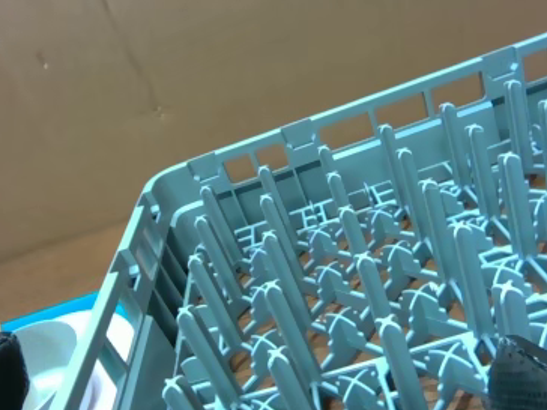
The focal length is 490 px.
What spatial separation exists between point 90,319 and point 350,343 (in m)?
0.166

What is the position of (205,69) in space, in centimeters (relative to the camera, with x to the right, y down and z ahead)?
(-8.1, -16.0, 56.6)

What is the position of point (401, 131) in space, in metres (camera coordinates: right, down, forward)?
(0.118, -0.068, 0.452)

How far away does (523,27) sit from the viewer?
55.1 cm

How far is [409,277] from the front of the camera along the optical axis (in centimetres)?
37.0

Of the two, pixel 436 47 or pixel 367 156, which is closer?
pixel 367 156

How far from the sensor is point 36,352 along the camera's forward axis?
0.397 meters

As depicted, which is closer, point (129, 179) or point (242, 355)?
point (242, 355)

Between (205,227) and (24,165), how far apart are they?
0.330 metres

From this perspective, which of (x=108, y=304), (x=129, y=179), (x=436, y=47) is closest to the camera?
(x=108, y=304)

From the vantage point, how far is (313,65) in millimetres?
566

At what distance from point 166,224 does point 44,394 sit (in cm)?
16.9

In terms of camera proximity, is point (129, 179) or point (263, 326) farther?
point (129, 179)

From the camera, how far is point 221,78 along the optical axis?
1.875 ft

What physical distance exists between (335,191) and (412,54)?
8.59 inches

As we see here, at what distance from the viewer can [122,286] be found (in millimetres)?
332

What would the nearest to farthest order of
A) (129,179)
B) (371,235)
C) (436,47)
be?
(371,235), (436,47), (129,179)

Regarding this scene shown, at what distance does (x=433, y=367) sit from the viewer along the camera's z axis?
0.279 m

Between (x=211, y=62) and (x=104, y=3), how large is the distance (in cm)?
13.4

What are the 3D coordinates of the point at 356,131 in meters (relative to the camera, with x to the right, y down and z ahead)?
(0.085, -0.076, 0.501)

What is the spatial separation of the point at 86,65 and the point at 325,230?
1.136 feet

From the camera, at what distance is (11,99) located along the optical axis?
578 mm

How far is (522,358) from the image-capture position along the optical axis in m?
0.088
